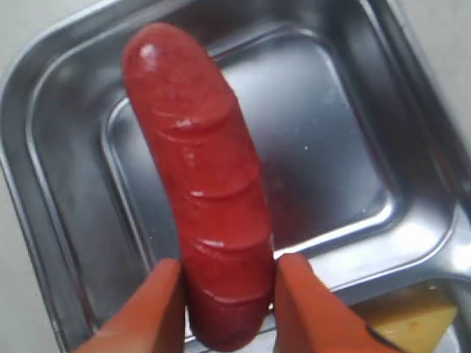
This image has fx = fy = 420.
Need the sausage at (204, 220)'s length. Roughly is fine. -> about 8 cm
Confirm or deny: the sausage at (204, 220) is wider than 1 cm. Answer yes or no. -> yes
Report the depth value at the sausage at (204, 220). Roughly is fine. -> about 10 cm
